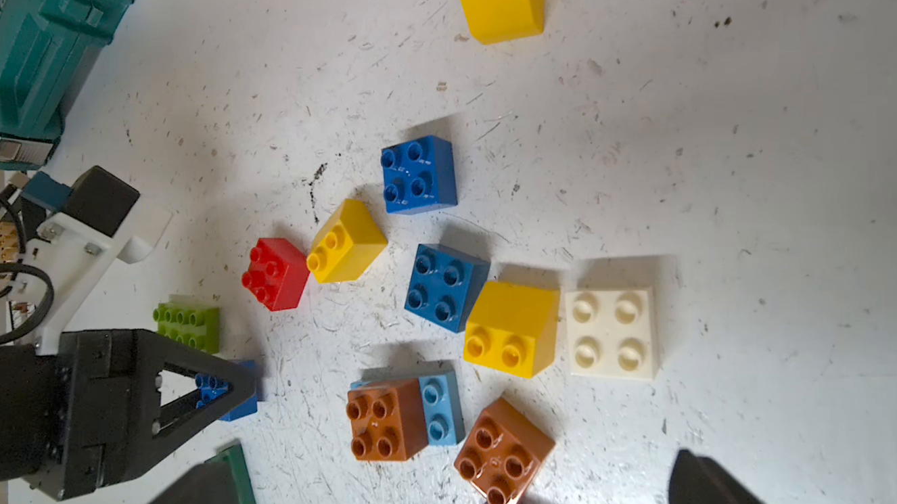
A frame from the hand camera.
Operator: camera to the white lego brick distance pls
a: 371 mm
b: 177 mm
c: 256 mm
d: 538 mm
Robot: b
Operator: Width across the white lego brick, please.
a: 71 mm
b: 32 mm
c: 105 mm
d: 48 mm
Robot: b
